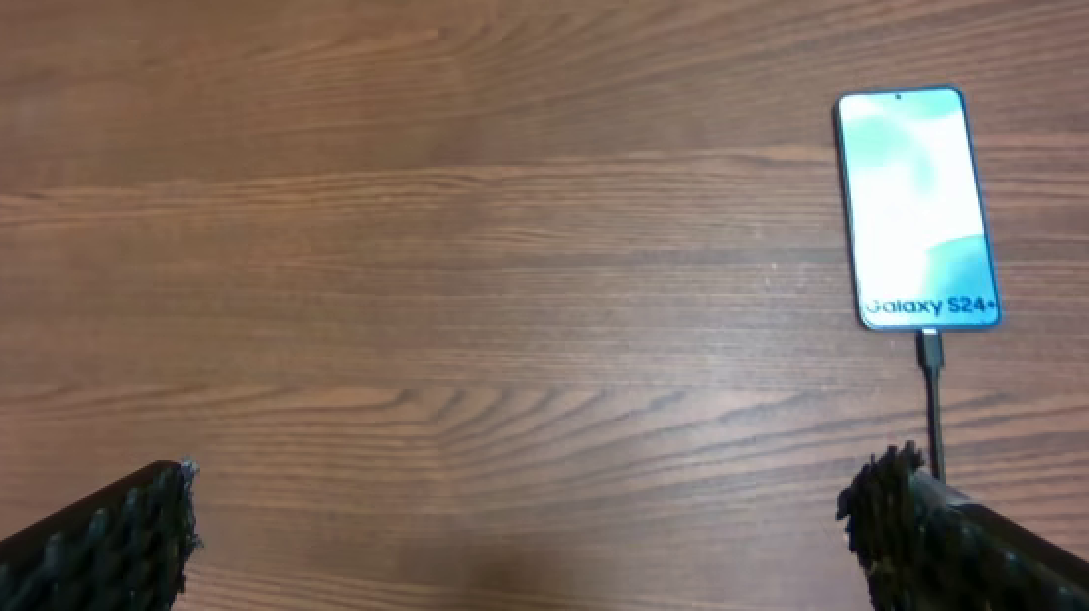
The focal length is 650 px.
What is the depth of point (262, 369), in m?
0.46
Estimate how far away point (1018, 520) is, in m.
0.35
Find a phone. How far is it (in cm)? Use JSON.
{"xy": [923, 258], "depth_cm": 39.2}
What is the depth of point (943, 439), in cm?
36.8
